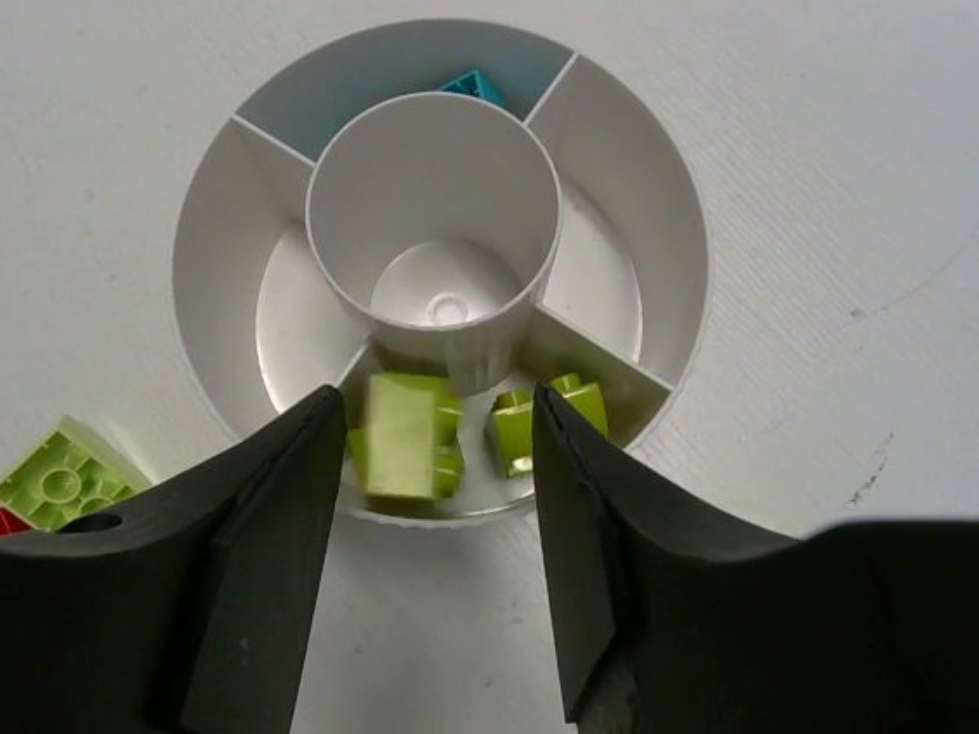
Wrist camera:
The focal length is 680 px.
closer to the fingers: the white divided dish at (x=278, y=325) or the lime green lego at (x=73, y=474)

white divided dish

